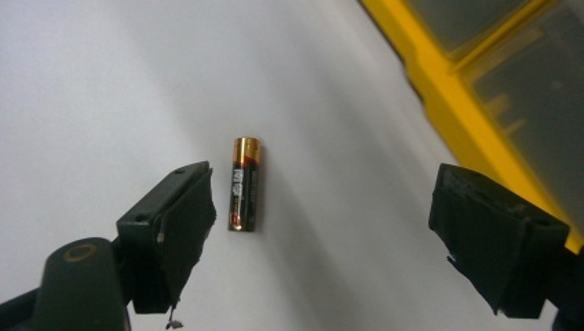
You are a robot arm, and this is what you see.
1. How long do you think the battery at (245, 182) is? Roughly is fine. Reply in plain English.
Based on the photo, the length of the battery at (245, 182) is estimated at 2 inches.
